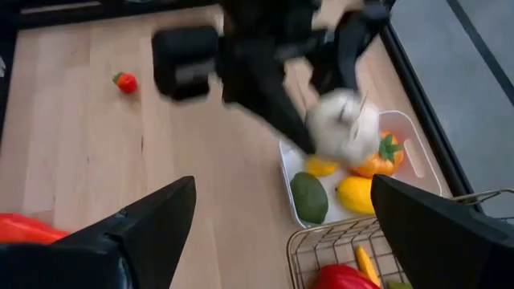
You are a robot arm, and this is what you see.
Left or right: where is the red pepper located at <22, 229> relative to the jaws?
Left.
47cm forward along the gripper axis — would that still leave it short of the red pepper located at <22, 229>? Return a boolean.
False
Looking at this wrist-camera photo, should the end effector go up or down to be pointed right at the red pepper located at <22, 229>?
Down.
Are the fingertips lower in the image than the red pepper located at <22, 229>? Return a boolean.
False.
